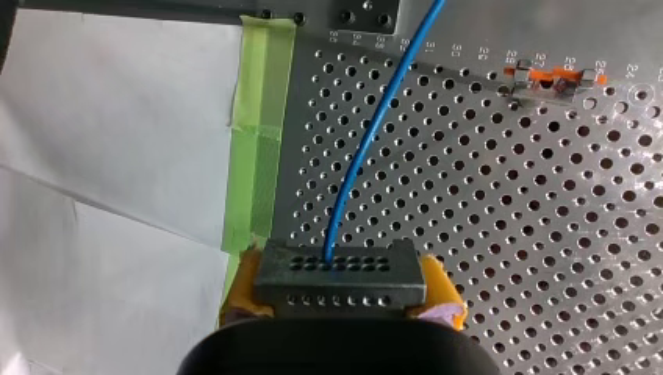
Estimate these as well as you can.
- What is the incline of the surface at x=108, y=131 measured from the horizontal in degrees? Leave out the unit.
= 4
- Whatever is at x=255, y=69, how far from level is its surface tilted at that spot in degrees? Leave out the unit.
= 0
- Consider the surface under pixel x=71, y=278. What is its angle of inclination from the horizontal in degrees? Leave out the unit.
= 6
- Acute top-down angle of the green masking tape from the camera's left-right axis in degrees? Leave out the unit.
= 81
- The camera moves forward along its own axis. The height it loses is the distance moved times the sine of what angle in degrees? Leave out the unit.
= 69
